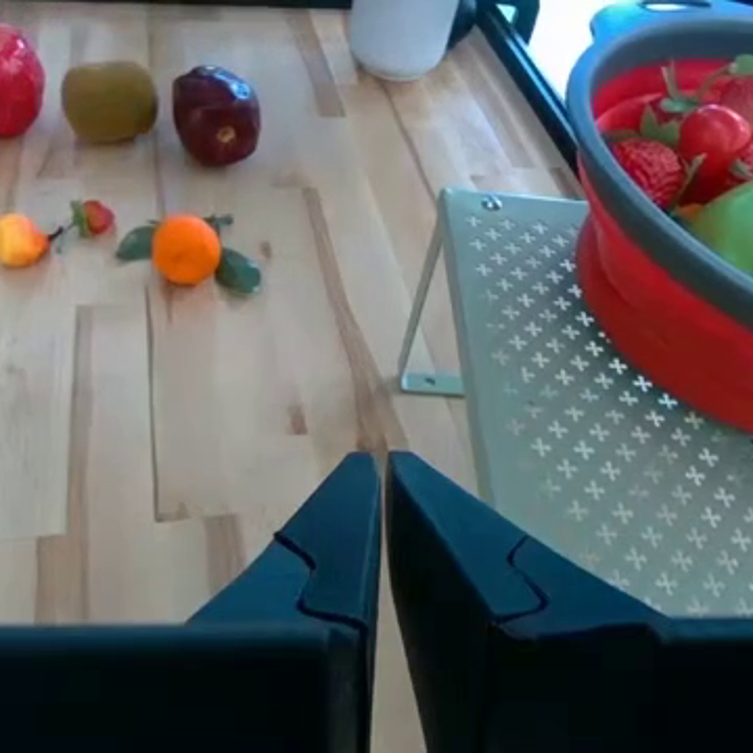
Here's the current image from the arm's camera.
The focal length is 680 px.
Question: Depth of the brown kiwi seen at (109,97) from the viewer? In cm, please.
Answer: Estimated at 48.8 cm.

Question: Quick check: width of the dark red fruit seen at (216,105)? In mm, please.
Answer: 61 mm wide.

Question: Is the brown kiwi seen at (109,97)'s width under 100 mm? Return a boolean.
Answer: True

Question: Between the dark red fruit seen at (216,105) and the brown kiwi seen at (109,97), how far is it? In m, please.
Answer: It's about 0.078 m.

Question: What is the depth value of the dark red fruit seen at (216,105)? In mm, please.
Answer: I'd estimate 486 mm.

